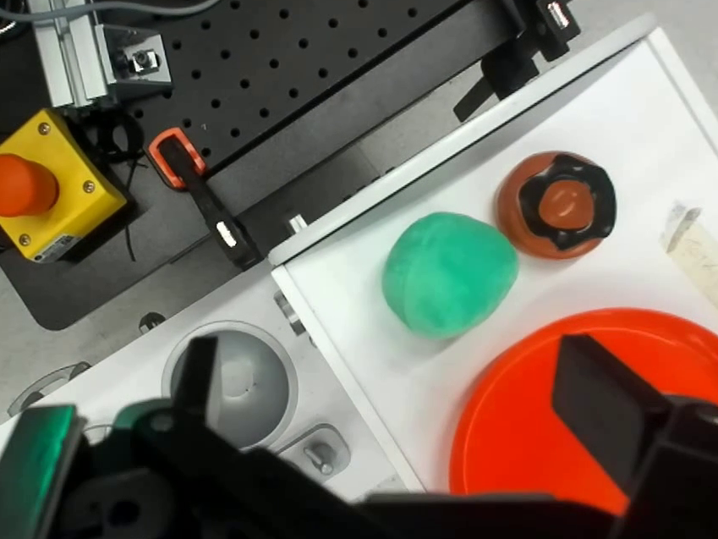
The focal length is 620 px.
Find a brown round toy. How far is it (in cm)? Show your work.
Pixel: (556, 206)
Opposite edges: (496, 206), (616, 206)
Span in the image = 616 - 496 = 120 px
Actual span ≈ 6.1 cm
Distance = focal length · actual span / span in the image = 620 · 6.1 / 120 = 31.5 cm
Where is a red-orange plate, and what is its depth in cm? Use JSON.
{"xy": [516, 426], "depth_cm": 35.4}
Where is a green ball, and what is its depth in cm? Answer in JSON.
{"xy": [450, 276], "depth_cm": 29.8}
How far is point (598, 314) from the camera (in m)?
0.34
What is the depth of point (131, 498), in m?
0.11
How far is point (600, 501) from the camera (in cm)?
35.2
